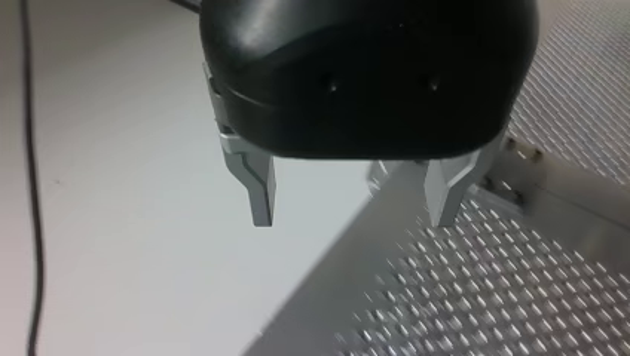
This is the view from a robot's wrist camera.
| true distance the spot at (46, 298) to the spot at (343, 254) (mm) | 216 |
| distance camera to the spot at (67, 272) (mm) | 327 |
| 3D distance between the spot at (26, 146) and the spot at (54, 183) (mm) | 73 |
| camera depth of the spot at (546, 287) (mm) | 373 |
